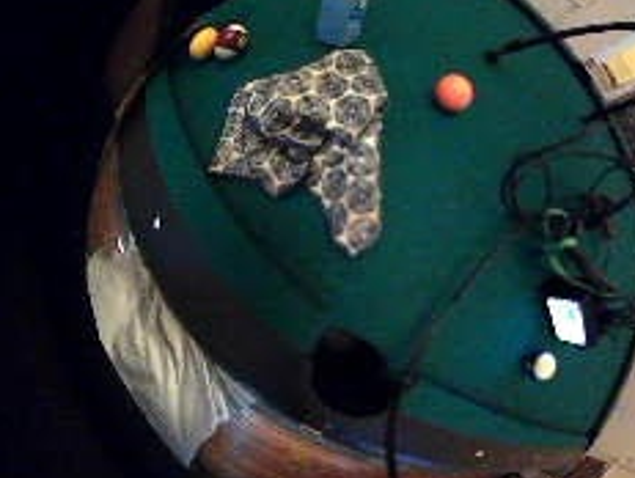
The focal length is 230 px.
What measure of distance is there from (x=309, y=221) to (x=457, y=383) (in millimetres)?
310

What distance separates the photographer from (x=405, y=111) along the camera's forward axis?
0.874 ft

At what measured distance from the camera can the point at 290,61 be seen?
0.941 ft

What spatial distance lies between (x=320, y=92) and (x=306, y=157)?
0.07 meters

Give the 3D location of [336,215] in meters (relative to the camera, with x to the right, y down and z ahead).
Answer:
(0.021, -0.025, 0.249)

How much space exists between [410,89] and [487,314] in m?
0.36

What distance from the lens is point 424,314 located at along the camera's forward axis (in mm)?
253

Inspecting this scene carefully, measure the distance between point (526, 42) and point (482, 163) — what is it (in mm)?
283

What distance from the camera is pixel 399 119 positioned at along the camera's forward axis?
26.7 cm

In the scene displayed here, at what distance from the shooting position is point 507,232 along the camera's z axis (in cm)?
24.3

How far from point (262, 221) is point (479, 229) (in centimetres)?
28.5

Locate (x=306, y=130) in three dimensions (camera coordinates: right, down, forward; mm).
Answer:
(-19, -113, 230)

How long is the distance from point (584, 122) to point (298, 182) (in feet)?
2.32

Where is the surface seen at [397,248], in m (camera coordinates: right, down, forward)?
(0.095, 0.012, 0.260)

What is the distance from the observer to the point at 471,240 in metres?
0.25

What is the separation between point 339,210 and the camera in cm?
24.7

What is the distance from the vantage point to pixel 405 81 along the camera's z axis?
10.56 inches

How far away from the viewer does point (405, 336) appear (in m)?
0.25
